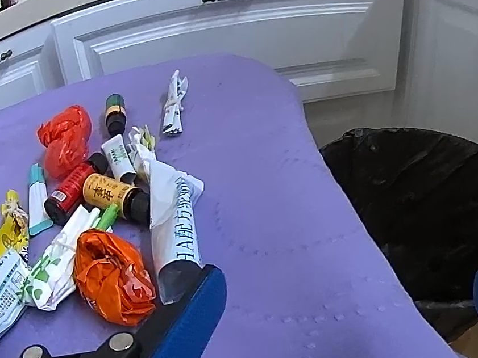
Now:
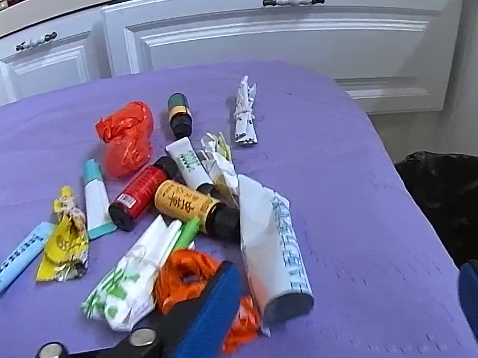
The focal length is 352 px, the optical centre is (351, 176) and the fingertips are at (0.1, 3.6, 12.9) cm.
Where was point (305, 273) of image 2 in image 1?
[195, 244]
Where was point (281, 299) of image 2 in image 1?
[166, 268]
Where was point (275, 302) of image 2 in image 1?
[163, 272]
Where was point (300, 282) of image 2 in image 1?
[187, 252]
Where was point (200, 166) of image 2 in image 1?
[126, 158]
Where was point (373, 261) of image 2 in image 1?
[278, 234]
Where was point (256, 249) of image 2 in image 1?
[160, 227]
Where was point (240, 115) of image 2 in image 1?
[169, 107]
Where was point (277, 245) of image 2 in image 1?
[173, 220]
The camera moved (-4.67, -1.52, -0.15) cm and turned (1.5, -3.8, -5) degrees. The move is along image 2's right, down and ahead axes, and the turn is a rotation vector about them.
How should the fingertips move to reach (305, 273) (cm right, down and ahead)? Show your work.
In image 1: (195, 244)
Lens distortion: too large to triangulate
Depth by eye ≈ 16.4 cm
Right of the camera ≈ -2.2 cm
Down from the camera ≈ 4.7 cm
Offset = (right, down, depth) - fingertips = (-2.2, 4.7, 16.4) - (0.1, 3.6, 12.9) = (-2.3, 1.1, 3.5) cm
If I closed now, would that point be between the fingertips? no
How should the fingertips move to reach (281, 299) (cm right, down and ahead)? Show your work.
In image 1: (166, 268)
Lens distortion: too large to triangulate
Depth by eye ≈ 15.1 cm
Right of the camera ≈ -3.2 cm
Down from the camera ≈ 5.6 cm
Offset = (right, down, depth) - fingertips = (-3.2, 5.6, 15.1) - (0.1, 3.6, 12.9) = (-3.3, 2.0, 2.2) cm
If I closed now, would that point be between the fingertips? no
